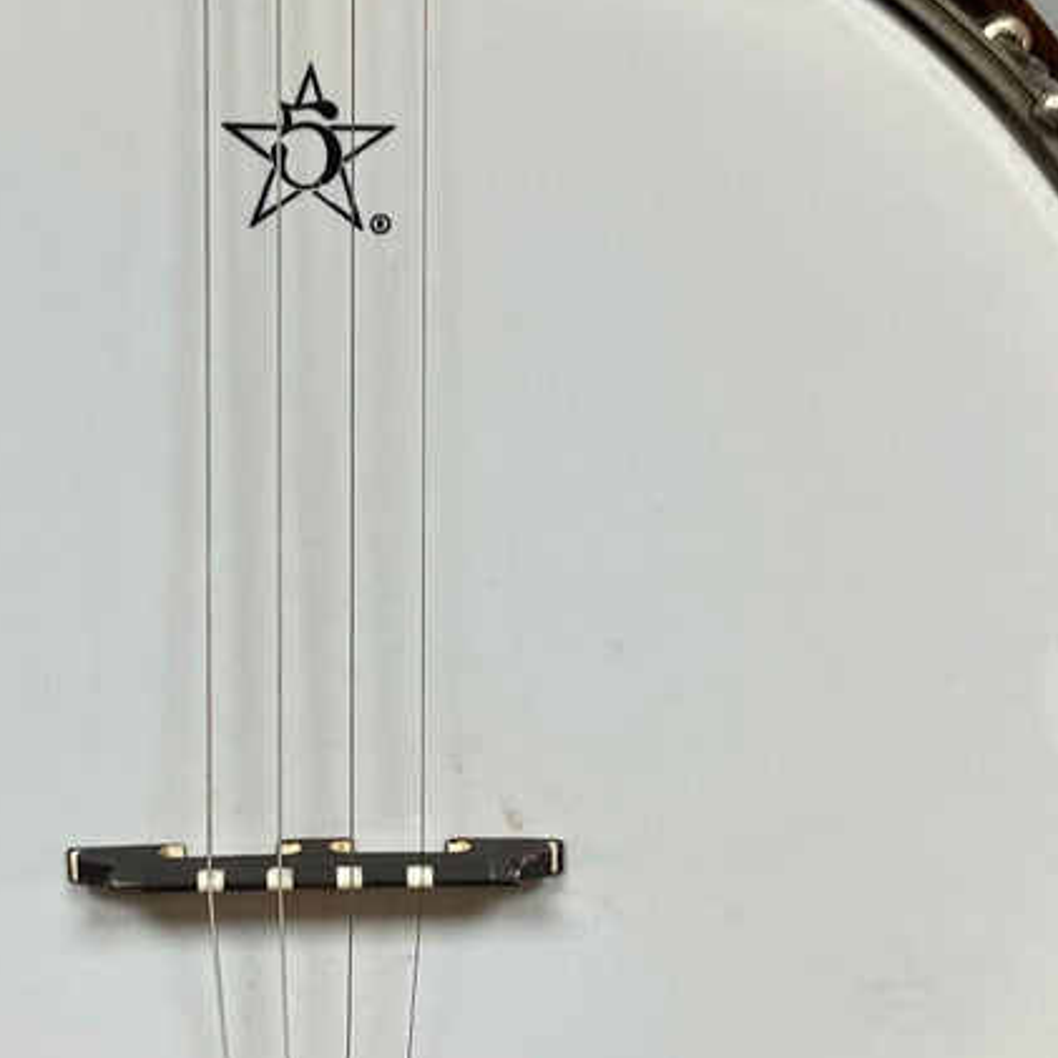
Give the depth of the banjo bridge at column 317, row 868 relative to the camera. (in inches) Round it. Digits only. 27
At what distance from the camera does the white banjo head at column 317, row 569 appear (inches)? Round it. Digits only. 27
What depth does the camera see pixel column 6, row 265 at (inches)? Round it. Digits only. 26
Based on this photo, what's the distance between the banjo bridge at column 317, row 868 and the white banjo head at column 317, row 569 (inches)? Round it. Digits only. 2
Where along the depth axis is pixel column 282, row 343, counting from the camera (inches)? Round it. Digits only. 27
